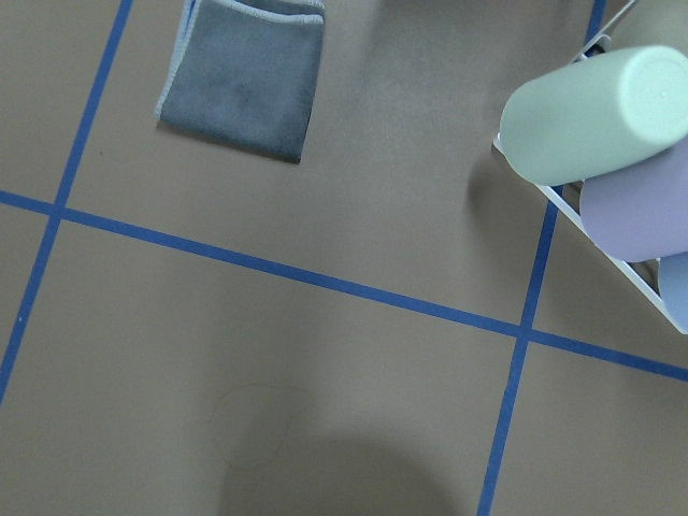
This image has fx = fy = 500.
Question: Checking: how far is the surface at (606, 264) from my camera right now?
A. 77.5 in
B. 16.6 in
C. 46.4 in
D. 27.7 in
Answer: B

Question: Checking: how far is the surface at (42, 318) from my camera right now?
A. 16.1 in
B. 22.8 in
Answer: A

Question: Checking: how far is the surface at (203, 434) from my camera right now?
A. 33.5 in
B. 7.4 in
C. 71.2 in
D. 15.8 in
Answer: D

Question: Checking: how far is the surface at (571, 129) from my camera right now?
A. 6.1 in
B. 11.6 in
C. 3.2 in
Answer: B

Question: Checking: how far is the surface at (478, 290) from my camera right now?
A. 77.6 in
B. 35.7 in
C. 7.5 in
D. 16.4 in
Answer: D

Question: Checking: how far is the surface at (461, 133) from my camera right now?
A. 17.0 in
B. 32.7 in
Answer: A

